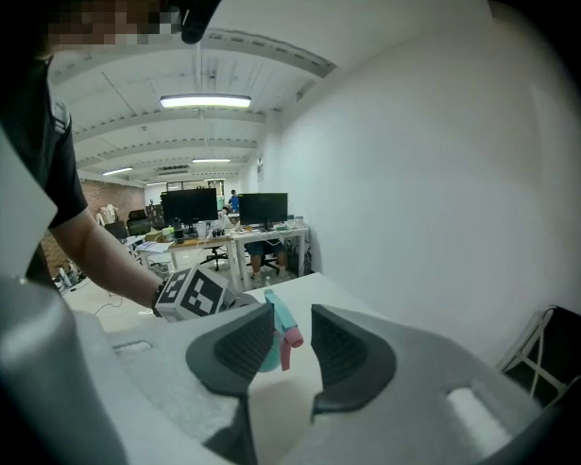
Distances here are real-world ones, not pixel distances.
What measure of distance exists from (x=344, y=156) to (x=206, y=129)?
333.9 centimetres

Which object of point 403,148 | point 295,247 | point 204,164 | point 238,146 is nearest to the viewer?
point 403,148

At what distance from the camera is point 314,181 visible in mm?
1691

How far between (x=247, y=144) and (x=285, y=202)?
3088 millimetres

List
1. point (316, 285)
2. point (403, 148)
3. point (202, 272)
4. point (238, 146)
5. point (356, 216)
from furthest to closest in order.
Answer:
1. point (238, 146)
2. point (356, 216)
3. point (403, 148)
4. point (316, 285)
5. point (202, 272)

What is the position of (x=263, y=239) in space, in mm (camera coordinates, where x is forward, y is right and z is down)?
(1521, -296, 77)

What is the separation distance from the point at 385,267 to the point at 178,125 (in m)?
4.255

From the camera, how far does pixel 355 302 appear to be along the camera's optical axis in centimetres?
47.4

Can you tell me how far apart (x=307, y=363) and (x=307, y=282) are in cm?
36.5

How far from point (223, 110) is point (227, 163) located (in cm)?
272.7

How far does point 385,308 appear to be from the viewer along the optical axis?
101.0cm

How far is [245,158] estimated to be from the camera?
4587 millimetres

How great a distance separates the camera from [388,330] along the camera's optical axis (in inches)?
2.46

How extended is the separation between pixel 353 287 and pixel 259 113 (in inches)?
131.40

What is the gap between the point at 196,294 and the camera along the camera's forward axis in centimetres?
15.1

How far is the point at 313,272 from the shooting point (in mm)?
1954

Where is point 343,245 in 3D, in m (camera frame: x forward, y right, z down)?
(1.415, 0.546, 0.132)

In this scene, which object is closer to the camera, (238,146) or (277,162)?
(277,162)

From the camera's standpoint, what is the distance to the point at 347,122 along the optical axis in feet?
3.599

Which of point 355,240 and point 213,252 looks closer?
point 355,240

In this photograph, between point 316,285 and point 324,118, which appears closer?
point 316,285

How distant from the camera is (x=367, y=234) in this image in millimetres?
1132

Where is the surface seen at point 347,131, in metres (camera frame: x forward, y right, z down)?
(1.129, 0.529, -0.952)
